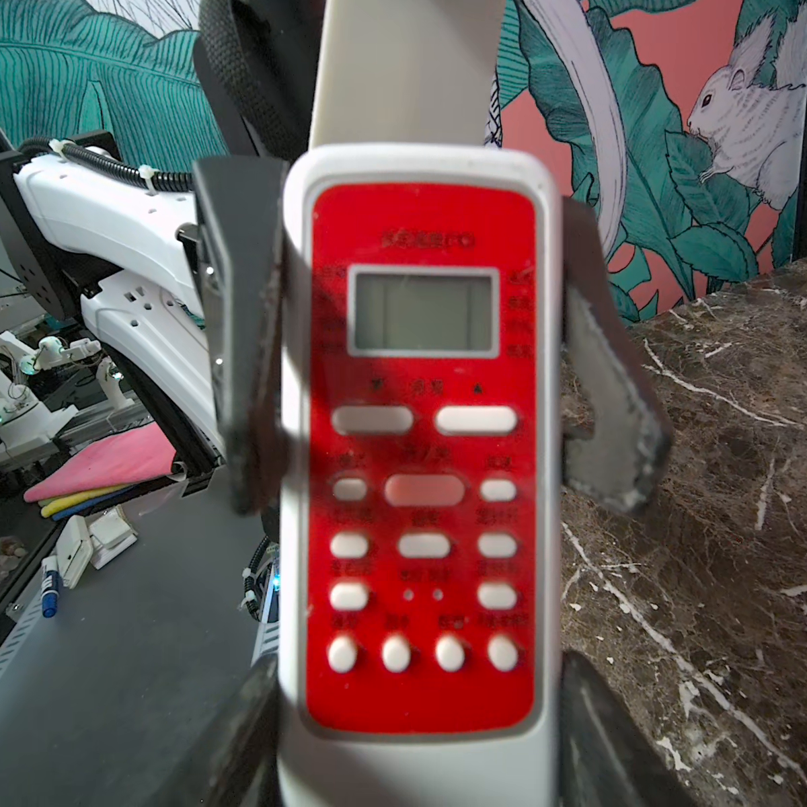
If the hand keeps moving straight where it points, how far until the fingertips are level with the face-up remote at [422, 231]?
roughly 2.4cm
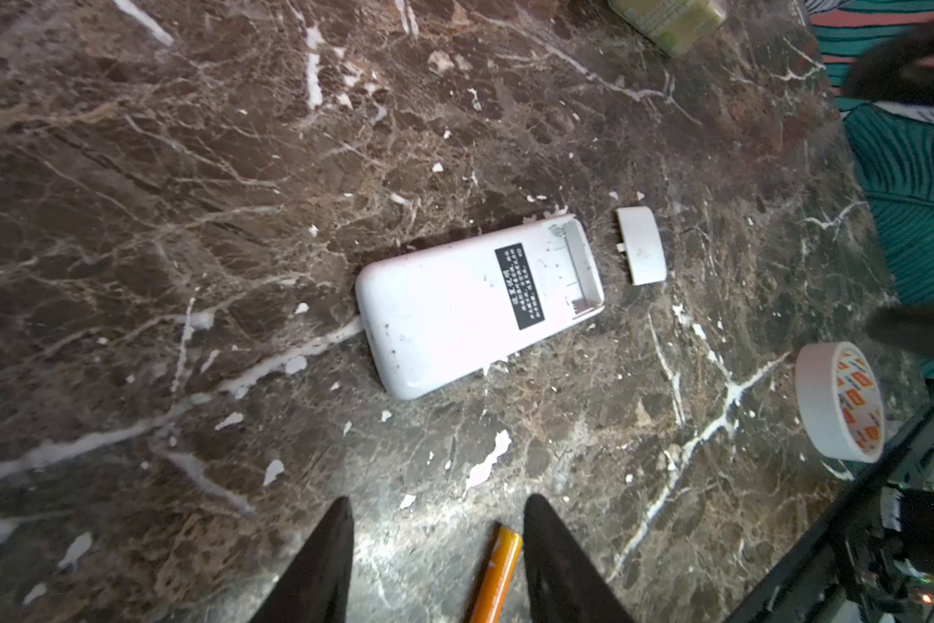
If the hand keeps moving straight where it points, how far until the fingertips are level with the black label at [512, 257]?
roughly 10.9cm
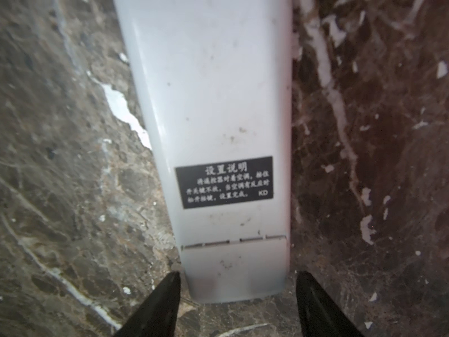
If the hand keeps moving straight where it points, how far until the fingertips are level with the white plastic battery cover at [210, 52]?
roughly 0.7cm
